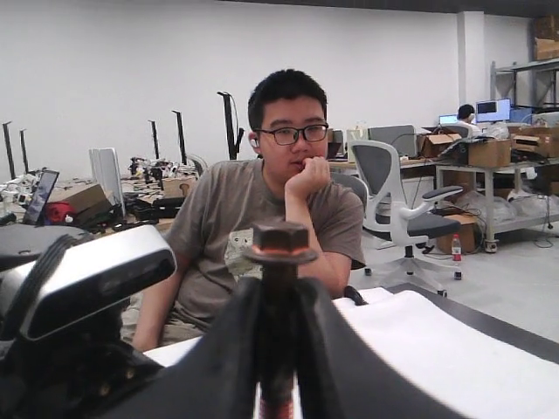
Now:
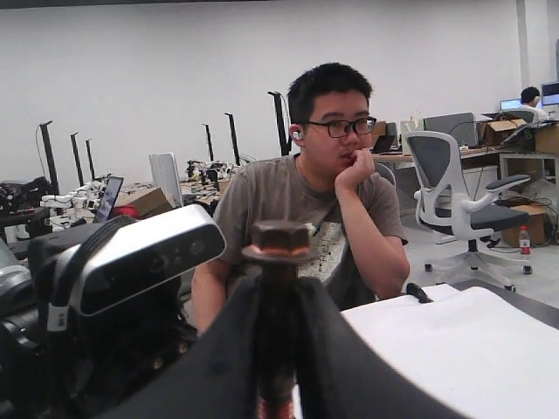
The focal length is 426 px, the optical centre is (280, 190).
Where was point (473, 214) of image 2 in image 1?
[410, 221]
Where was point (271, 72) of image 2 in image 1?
[222, 72]
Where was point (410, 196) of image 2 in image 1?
hidden
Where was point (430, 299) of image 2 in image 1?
[365, 302]
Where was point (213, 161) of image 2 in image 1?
[158, 158]
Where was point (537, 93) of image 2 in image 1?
[472, 111]
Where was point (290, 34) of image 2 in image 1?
[243, 36]
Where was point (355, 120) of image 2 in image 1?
[303, 127]
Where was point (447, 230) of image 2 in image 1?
[386, 236]
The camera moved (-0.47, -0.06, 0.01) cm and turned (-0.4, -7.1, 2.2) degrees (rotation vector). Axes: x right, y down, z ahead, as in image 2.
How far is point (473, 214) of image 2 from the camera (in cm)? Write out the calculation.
Match in image 1: (410, 221)
Lens distortion: small
With the camera's turn undone = (410, 221) rotated by (0.4, 7.1, -2.2) degrees = (471, 213)
Shift in x = 471 − 473 = -2 px, too small to triangulate
Depth ≈ 258.5 cm
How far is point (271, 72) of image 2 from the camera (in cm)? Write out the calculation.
Match in image 1: (222, 72)
Lens distortion: small
With the camera's turn undone = (222, 72) rotated by (0.4, 7.1, -2.2) degrees = (271, 71)
Shift in y = 71 − 72 = -1 px, too small to triangulate
Depth ≈ 453.5 cm
